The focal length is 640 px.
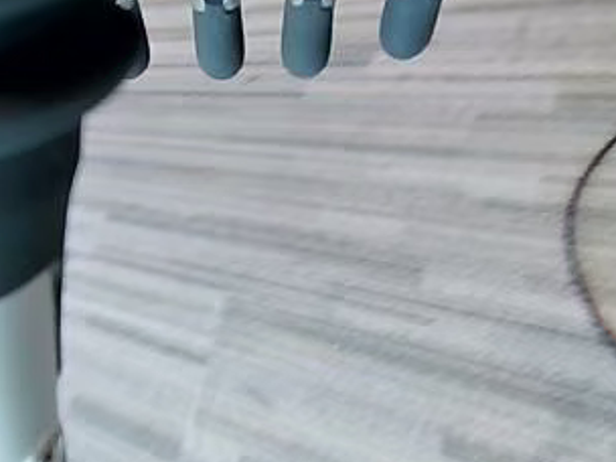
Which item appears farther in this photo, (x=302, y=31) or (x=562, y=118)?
(x=562, y=118)

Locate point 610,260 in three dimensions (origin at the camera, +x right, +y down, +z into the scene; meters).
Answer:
(0.272, 0.025, 0.657)

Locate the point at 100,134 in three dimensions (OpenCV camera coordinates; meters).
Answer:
(-0.329, -0.154, 0.974)

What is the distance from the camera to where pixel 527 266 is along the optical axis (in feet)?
2.23

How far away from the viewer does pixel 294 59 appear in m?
0.19

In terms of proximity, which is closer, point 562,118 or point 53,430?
point 53,430

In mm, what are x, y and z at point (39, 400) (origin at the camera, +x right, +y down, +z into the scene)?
(-30, 19, 69)

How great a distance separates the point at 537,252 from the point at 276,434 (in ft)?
1.09

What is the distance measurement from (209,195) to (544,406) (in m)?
0.45

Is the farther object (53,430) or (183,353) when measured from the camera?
(183,353)

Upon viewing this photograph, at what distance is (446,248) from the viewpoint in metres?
0.71

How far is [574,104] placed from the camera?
70.1 cm

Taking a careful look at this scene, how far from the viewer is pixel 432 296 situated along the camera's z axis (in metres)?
0.71

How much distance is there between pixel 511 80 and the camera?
733 millimetres

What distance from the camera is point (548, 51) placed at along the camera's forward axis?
0.72m

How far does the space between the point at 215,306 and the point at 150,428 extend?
172mm

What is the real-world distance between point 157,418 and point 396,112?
0.47 m

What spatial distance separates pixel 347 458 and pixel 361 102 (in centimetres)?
40.9

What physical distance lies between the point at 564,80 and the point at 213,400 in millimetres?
520

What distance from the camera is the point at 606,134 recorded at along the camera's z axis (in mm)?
684

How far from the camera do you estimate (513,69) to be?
73.6 cm

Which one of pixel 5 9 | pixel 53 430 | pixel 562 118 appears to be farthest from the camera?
pixel 562 118

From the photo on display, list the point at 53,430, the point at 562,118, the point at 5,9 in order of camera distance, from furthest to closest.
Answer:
the point at 562,118, the point at 53,430, the point at 5,9
